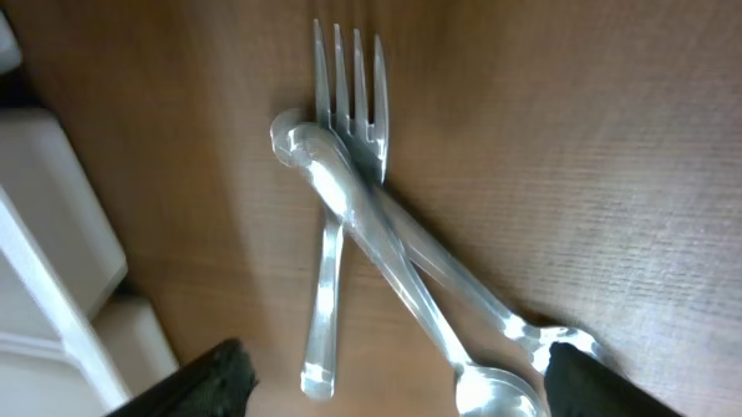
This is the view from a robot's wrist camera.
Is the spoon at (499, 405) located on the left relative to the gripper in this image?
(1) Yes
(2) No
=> (2)
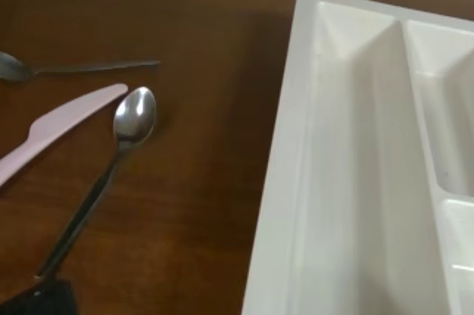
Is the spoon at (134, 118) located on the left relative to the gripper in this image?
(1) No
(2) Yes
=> (2)
